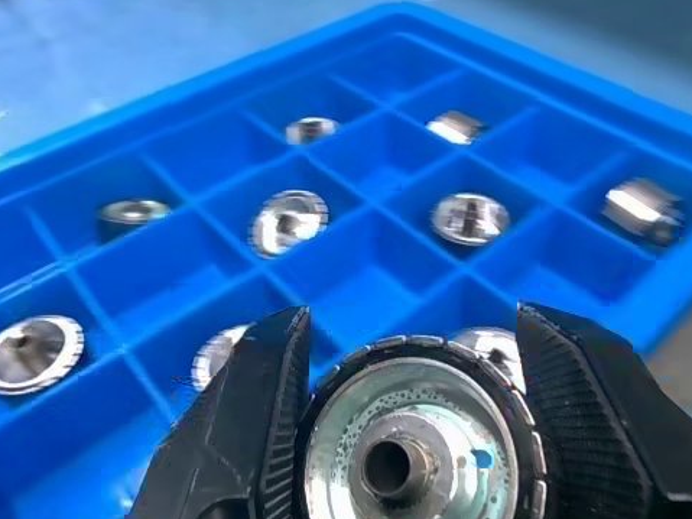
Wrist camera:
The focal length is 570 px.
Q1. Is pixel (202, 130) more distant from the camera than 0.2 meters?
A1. Yes.

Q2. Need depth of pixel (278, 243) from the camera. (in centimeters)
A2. 24.3 centimeters.

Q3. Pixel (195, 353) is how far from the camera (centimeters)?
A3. 20.8 centimeters.

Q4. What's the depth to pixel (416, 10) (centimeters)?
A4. 31.3 centimeters.

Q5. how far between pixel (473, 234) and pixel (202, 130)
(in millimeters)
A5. 136 millimeters.

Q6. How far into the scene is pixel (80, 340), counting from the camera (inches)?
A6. 8.2 inches.

